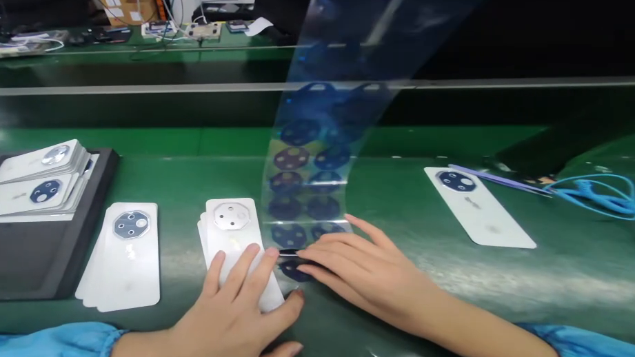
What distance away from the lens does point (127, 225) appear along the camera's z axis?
0.243 metres

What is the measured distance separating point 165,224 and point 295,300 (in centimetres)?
20.6

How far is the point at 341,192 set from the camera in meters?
0.384

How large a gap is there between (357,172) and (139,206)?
37.7cm

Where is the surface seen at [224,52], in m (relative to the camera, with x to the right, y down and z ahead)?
(-0.297, -0.590, 0.700)

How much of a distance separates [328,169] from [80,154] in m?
0.398

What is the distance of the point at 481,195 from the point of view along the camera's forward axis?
0.500 meters

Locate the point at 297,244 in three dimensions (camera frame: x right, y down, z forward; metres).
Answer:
(-0.027, 0.122, 0.333)

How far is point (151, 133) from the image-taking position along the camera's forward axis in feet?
1.406

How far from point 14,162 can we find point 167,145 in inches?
11.07

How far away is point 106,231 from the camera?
230 mm

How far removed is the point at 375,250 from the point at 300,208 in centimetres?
11.3

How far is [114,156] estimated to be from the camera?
0.290 m

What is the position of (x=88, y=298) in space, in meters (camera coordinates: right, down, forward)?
(-0.257, 0.199, 0.186)

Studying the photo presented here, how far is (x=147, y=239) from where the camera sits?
246mm

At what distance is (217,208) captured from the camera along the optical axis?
0.306 metres

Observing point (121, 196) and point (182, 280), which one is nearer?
point (182, 280)

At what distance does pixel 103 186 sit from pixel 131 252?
0.482 ft

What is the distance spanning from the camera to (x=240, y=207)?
1.053ft
